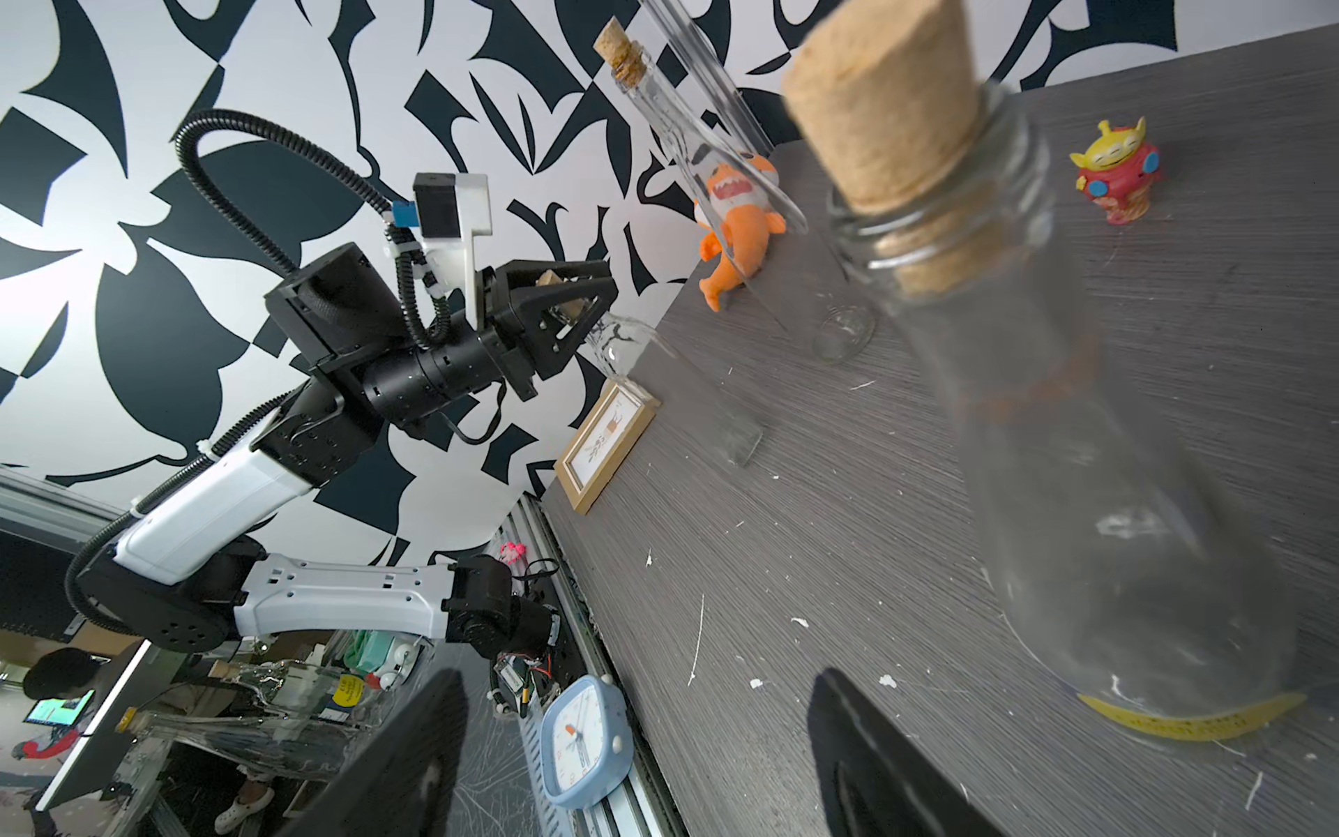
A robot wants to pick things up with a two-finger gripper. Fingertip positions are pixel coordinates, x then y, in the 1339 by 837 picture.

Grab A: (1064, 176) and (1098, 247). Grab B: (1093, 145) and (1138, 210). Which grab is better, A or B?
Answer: B

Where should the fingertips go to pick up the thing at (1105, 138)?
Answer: [[1071, 202], [1170, 137]]

